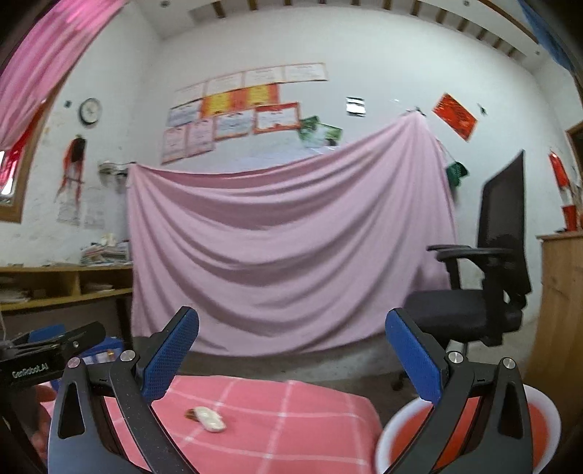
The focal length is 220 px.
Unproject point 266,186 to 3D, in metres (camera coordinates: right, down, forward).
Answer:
(-0.112, -0.286, 1.101)

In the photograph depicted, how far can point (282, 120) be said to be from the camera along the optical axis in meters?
1.180

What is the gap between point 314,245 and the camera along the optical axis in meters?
1.041

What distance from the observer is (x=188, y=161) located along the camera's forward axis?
1.224m

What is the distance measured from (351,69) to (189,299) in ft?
5.841

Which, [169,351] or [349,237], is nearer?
[169,351]

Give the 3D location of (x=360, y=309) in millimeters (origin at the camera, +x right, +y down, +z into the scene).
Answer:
(340, 317, 1003)

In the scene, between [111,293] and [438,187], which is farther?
[438,187]

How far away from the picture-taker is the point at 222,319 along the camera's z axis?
3.472 ft

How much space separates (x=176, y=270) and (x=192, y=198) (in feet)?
1.302

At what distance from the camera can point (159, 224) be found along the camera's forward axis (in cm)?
111.2

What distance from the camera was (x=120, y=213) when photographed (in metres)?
1.241

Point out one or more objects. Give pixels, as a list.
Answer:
- white-rimmed red bin (452, 442)

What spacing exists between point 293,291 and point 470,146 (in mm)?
1497

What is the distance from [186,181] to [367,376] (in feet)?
4.892

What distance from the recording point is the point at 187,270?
107.9cm

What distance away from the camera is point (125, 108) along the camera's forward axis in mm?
1218

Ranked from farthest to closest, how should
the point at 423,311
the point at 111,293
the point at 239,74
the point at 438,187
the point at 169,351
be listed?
the point at 239,74 > the point at 438,187 > the point at 111,293 > the point at 423,311 > the point at 169,351
